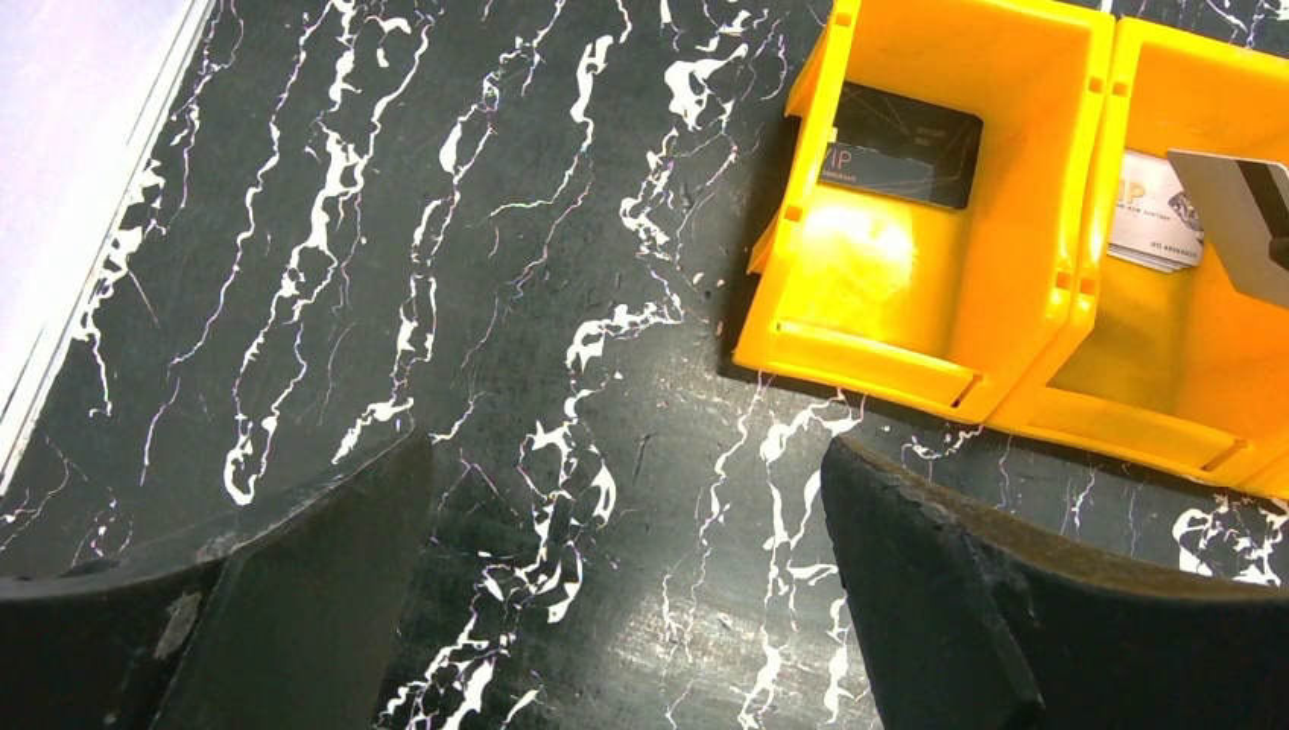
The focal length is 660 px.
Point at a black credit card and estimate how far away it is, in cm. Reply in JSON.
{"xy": [906, 148], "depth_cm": 34.5}
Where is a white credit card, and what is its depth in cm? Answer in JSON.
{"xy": [1157, 234], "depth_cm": 34.0}
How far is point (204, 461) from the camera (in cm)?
32.1
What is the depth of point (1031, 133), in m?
0.31
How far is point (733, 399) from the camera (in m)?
0.33
